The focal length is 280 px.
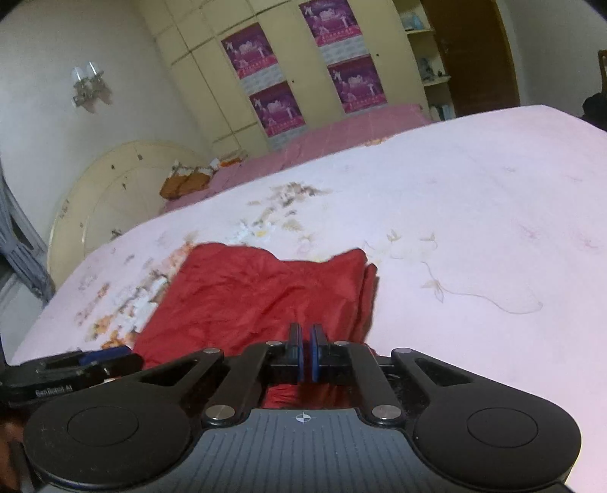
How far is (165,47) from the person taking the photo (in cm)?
182.6

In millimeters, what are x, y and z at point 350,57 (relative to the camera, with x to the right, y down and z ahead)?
(368, -1649, 1821)

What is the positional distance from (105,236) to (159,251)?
1.170m

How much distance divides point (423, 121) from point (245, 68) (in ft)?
5.277

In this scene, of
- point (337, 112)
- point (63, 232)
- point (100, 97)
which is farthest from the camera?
point (337, 112)

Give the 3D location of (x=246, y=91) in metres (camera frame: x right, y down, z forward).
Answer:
(-0.517, -1.503, 2.141)

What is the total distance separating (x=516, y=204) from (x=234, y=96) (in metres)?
2.525

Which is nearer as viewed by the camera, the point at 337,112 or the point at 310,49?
the point at 310,49

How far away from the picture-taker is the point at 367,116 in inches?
66.95

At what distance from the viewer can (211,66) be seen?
6.506ft

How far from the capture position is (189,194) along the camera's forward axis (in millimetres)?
1867

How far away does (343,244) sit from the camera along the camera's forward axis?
373 millimetres

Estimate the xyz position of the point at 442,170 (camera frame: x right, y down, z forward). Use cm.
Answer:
(22.4, -15.0, 40.8)

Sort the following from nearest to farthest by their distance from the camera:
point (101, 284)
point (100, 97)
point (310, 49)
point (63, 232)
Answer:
1. point (101, 284)
2. point (63, 232)
3. point (100, 97)
4. point (310, 49)

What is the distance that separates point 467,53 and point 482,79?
313 mm

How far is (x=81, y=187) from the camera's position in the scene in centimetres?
126.2

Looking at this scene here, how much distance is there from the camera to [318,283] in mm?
210

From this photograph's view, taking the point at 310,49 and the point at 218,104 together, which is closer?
the point at 310,49

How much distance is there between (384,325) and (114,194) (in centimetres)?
185.2

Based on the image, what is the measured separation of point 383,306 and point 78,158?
1939 millimetres

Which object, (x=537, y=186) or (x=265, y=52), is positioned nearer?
(x=537, y=186)

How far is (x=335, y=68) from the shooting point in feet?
6.276

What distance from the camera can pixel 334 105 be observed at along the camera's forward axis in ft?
7.013
